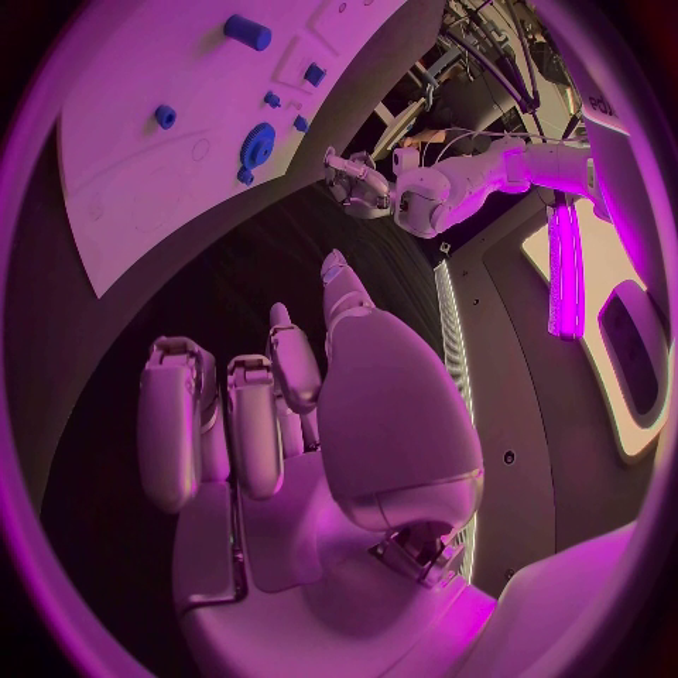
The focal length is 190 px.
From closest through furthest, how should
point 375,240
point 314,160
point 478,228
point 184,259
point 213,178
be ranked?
point 213,178
point 184,259
point 314,160
point 375,240
point 478,228

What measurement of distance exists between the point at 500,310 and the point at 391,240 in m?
1.234

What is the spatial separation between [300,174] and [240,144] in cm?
31.7

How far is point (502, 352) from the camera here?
1.219 meters

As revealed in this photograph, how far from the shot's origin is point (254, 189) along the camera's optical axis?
314 millimetres

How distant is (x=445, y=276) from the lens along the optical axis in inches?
92.73

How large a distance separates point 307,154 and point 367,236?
1.196m

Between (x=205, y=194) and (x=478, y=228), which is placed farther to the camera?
(x=478, y=228)

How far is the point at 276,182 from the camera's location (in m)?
0.371

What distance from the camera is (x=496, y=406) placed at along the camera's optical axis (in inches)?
42.04

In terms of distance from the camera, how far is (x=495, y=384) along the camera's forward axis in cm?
115.4

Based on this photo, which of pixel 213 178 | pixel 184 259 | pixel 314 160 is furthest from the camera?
pixel 314 160

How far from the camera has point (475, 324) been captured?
62.75 inches

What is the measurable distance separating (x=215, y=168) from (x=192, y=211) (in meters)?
0.054

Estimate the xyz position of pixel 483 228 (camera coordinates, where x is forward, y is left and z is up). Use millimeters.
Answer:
(2109, -2211, 1306)

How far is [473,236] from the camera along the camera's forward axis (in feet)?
7.326

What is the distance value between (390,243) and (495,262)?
133.2 cm

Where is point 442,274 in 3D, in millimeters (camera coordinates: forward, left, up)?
(2416, -1567, 737)

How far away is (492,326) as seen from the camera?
140.9 cm

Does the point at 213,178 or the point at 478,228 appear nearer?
the point at 213,178

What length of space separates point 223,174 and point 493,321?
205.8cm

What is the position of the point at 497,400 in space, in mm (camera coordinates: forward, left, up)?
(1078, -1224, -369)
